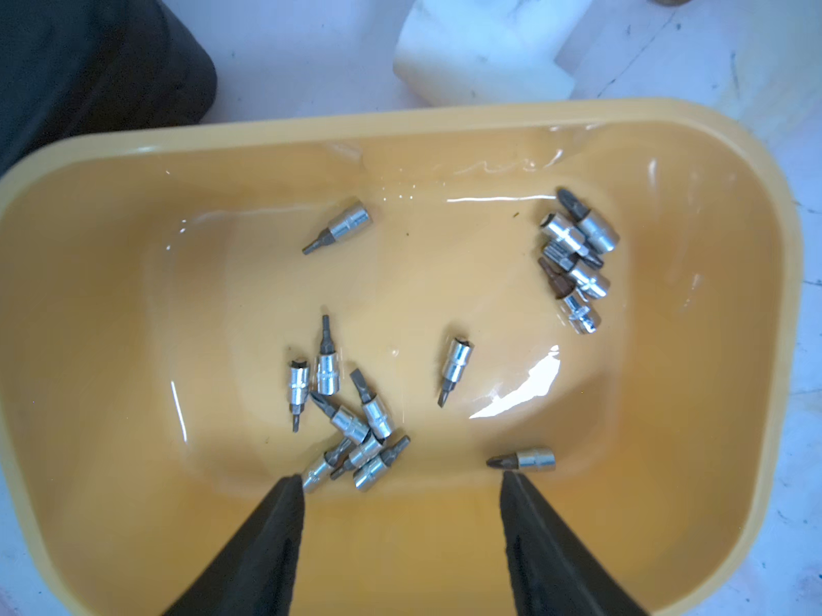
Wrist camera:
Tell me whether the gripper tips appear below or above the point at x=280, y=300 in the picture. below
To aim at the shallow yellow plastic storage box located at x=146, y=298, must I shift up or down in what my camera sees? up
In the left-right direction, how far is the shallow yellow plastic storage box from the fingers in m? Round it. 0.11 meters left
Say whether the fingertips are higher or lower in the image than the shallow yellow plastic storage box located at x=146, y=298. lower
